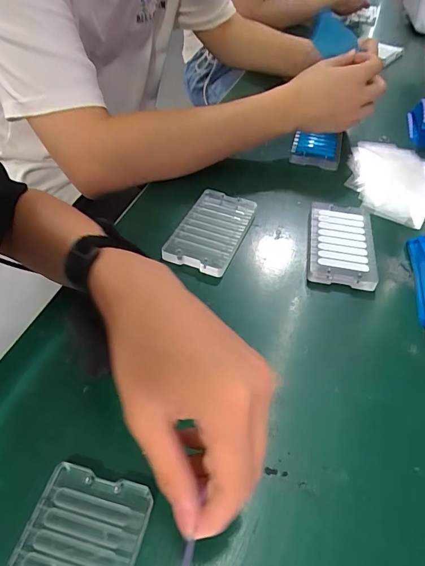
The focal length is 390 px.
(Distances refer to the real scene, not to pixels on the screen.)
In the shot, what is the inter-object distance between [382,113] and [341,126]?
0.297 metres

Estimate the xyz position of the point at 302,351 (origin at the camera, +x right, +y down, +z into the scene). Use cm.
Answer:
(7.9, 6.0, 34.4)

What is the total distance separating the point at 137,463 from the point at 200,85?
3.349ft

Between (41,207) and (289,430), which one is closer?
(289,430)

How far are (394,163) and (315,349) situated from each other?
0.355 meters

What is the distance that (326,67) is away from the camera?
485 mm

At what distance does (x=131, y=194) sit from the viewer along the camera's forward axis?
487 mm

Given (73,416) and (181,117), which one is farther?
(181,117)

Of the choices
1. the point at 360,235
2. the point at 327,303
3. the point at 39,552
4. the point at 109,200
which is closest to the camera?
the point at 39,552

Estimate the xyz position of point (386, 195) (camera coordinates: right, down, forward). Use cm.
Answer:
(22.5, -11.4, 50.7)

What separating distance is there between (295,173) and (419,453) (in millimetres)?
371

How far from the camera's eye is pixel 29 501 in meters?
0.256

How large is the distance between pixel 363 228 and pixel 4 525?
41.7 cm

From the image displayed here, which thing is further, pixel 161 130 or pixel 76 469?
pixel 161 130

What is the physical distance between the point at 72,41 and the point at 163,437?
1.480ft

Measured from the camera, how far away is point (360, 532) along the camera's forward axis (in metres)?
0.250

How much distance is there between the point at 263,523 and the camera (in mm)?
253

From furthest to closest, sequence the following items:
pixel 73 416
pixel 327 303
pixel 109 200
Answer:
pixel 109 200
pixel 327 303
pixel 73 416

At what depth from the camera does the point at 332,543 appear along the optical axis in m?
0.245

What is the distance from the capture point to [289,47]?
0.638m

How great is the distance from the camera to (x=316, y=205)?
0.467 m

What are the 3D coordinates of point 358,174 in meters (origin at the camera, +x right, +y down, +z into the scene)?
(0.198, -0.147, 0.529)

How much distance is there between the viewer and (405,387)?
0.320 metres
